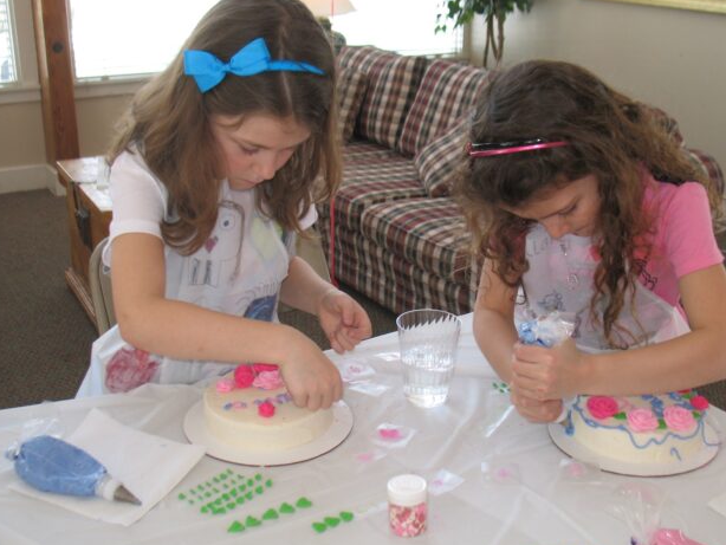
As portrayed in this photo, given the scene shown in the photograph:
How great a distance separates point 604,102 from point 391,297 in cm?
212

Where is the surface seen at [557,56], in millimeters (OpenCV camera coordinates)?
(1175, -1306, 5354)

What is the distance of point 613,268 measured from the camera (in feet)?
4.50

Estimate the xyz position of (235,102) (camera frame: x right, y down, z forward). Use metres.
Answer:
(-0.18, -0.24, 1.24)

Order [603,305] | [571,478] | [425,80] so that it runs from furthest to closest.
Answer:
1. [425,80]
2. [603,305]
3. [571,478]

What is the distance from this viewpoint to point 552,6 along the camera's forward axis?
5.26 meters

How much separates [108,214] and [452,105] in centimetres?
147

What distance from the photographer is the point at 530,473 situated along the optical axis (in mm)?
1138

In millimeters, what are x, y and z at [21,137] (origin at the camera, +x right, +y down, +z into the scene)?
(-1862, -735, 4910)

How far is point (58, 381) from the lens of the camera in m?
2.89

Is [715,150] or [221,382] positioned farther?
[715,150]

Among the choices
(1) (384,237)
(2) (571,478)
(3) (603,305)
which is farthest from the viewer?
(1) (384,237)

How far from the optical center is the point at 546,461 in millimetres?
1165

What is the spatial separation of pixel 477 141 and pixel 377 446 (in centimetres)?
45

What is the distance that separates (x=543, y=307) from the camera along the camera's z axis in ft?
4.92

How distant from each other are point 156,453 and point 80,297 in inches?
97.2

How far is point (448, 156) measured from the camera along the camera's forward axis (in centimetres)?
342

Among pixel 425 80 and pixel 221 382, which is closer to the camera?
pixel 221 382

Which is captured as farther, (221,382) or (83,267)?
(83,267)

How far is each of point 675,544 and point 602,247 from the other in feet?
1.68

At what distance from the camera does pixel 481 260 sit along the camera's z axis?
152 centimetres

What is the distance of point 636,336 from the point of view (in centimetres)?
148

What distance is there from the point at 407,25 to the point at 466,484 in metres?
5.06
